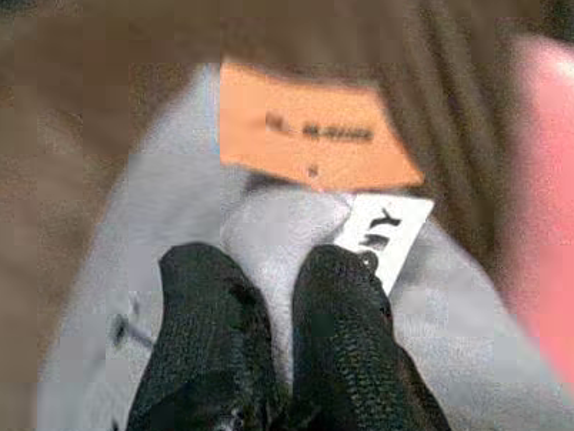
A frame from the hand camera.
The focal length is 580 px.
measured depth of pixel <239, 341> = 0.067 m
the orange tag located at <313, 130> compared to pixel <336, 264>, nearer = pixel <336, 264>
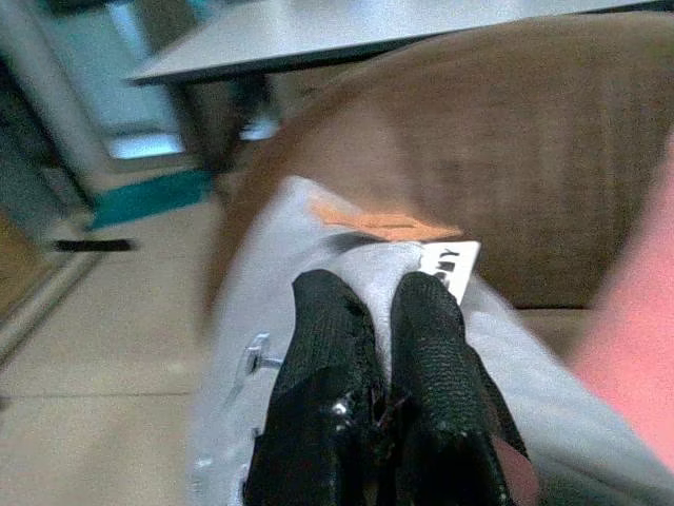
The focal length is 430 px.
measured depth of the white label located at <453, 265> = 0.106 m
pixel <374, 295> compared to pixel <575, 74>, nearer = pixel <374, 295>
